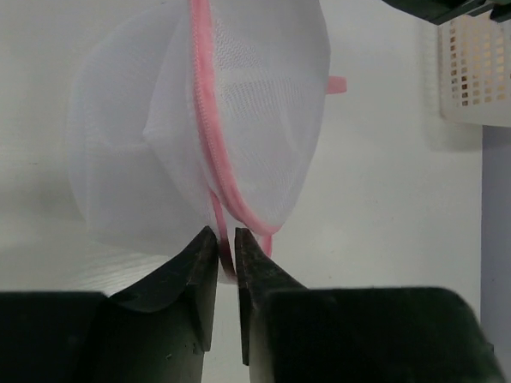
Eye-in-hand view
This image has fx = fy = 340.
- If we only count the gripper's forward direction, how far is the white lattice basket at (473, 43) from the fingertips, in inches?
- 12.4 in
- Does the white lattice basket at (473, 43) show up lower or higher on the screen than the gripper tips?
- higher
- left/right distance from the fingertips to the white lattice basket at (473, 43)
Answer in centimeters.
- right: 29.0 cm
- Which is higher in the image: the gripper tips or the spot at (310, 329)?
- the gripper tips
